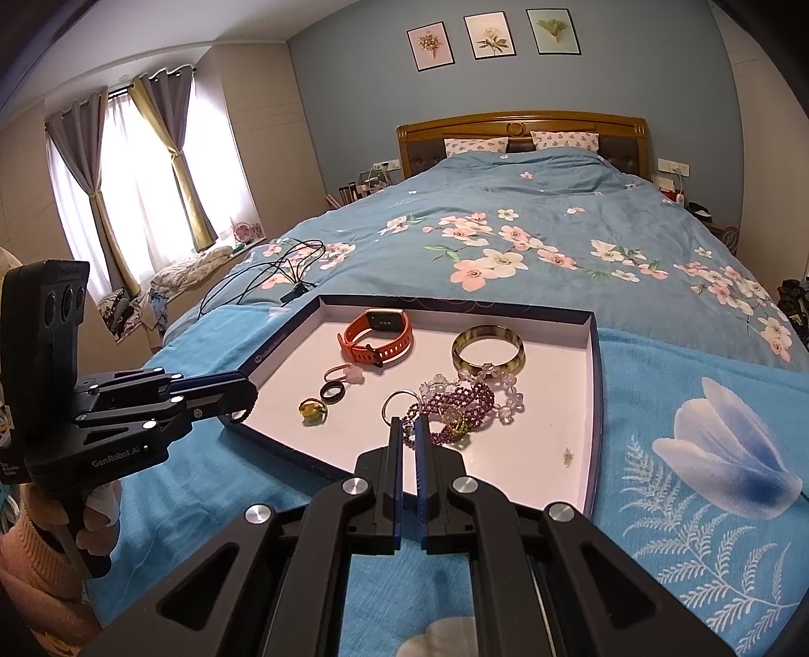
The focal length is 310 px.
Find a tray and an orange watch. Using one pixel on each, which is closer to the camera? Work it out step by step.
Tray: at (521, 457), depth ≈ 17.8 cm
Orange watch: at (383, 320), depth ≈ 30.6 cm
Comparison: 17.8 < 30.6
Closer: tray
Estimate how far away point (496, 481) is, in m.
0.17
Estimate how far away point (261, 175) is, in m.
2.04
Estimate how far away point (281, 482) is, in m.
0.20
